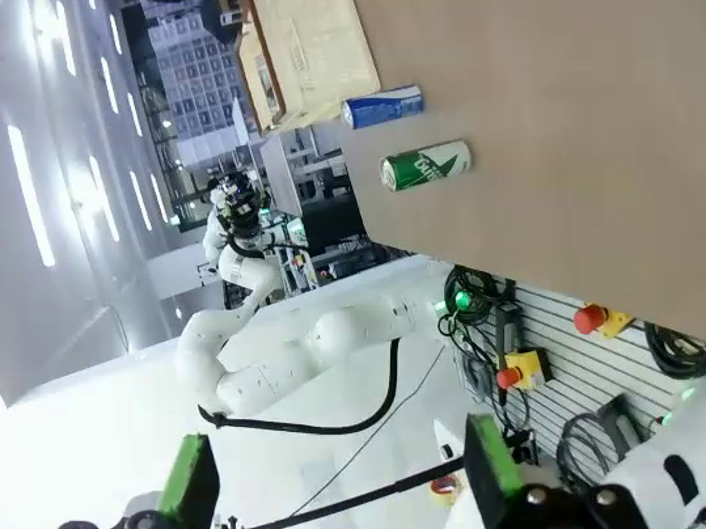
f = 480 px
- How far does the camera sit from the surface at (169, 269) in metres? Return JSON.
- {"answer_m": 4.85}
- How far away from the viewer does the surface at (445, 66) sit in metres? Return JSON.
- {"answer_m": 0.68}
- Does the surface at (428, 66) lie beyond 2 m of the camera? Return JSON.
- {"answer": false}
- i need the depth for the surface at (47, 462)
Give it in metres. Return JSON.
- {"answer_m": 1.44}
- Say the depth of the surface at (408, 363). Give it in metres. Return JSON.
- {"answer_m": 1.61}
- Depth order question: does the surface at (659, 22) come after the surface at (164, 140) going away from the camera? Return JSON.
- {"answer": false}
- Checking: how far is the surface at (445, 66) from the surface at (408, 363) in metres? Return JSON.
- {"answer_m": 1.13}
